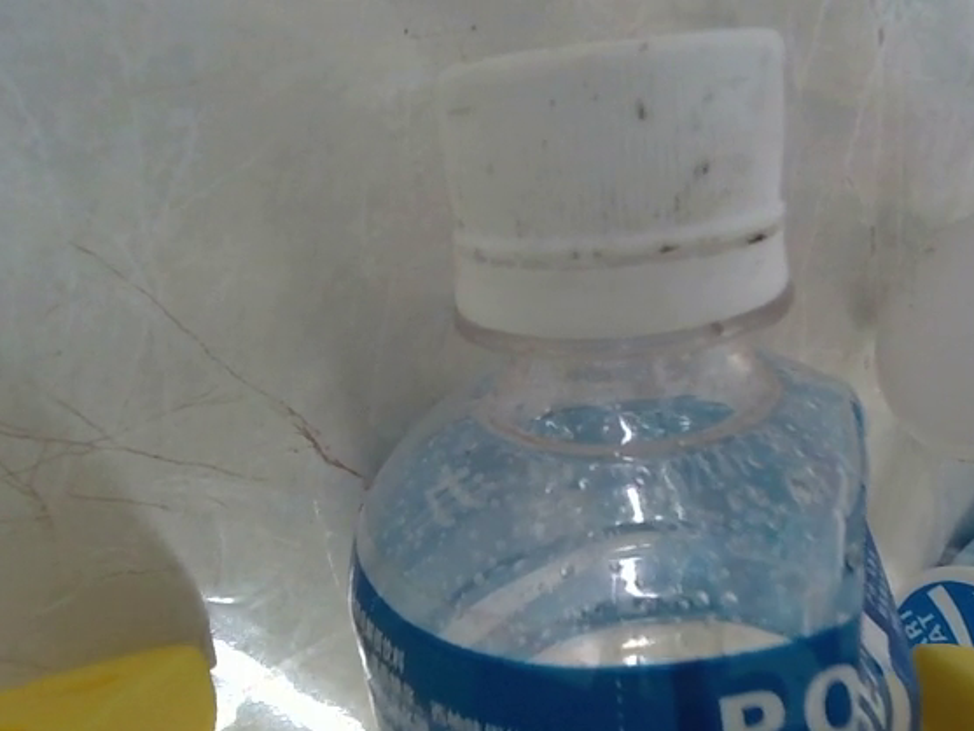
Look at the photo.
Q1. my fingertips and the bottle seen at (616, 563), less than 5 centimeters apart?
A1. Yep

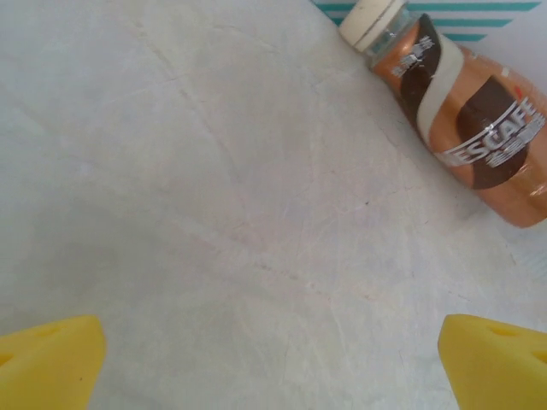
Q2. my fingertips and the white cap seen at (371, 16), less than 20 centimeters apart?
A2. Yep

